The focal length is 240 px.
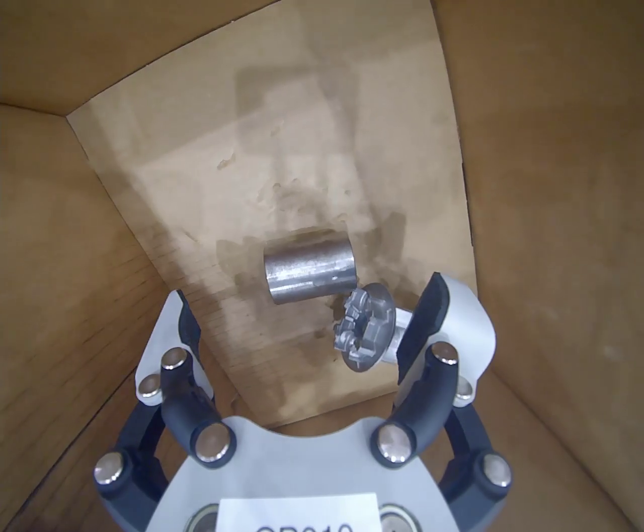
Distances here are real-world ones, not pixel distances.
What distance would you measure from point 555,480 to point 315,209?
21.6cm

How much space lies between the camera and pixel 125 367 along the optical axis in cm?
12.6

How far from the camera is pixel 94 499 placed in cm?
8.8

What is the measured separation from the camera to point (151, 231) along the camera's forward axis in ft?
0.536

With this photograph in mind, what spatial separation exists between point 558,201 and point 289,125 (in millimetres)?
141

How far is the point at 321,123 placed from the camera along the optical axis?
14.5 centimetres

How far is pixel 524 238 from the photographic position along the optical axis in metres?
0.123

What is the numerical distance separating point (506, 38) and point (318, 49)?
0.309ft

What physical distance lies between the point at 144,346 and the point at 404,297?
17.8 centimetres

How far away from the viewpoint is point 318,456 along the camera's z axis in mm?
57

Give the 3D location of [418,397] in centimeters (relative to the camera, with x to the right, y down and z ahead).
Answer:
(2.7, 3.4, 6.4)

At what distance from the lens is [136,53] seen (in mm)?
112

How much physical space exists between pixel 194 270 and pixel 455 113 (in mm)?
202

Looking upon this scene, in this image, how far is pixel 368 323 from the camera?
5.94 inches

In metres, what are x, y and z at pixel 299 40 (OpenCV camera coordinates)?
(-0.008, -0.130, 0.129)

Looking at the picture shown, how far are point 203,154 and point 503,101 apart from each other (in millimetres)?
163

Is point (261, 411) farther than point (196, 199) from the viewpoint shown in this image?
Yes

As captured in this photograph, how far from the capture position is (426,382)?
0.066 metres

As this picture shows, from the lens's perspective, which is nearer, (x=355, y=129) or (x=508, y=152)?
(x=508, y=152)

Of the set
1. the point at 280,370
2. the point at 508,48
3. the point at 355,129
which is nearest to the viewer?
the point at 508,48

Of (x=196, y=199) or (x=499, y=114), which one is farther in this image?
(x=196, y=199)

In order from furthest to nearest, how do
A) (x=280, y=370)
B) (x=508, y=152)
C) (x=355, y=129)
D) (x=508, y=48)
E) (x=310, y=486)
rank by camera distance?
(x=280, y=370)
(x=355, y=129)
(x=508, y=152)
(x=508, y=48)
(x=310, y=486)

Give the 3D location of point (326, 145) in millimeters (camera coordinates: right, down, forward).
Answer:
(7, -76, 150)
